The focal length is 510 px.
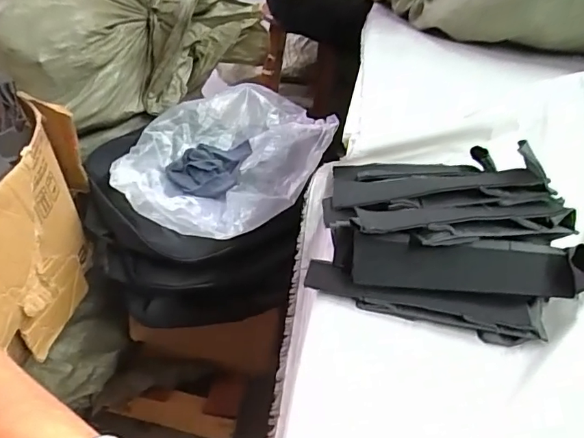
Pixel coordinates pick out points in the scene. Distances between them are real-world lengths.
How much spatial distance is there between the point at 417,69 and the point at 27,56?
2.316 ft

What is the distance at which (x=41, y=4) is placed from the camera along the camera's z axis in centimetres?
93.6

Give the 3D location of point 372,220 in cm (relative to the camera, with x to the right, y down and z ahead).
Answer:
(7.0, 0.1, 44.5)

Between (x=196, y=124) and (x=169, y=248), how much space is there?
0.315 meters

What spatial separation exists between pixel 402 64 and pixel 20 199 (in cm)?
68.8

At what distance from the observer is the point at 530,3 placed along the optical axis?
0.834m

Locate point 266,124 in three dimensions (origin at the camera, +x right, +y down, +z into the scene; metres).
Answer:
(-0.053, -0.199, 1.077)

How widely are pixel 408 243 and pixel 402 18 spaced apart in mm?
795

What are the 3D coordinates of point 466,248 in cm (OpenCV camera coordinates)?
(14.6, 2.4, 42.9)

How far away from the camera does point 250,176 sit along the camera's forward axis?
99.3 cm

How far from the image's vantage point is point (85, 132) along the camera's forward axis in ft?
3.686

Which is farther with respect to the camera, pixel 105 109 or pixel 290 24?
pixel 290 24

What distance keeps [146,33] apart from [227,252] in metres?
0.615

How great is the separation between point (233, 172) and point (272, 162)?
7.9 centimetres

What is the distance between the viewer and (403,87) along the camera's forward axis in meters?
0.937

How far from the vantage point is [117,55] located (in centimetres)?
108.6

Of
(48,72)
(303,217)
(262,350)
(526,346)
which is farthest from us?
(262,350)

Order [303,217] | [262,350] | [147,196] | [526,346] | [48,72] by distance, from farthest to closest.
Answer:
[262,350] → [48,72] → [147,196] → [303,217] → [526,346]

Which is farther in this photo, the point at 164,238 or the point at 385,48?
the point at 385,48

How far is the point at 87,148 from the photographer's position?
1149 mm

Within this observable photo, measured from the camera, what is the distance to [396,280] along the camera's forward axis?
16.75 inches

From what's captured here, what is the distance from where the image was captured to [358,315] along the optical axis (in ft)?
1.410

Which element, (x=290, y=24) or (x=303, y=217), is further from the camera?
(x=290, y=24)
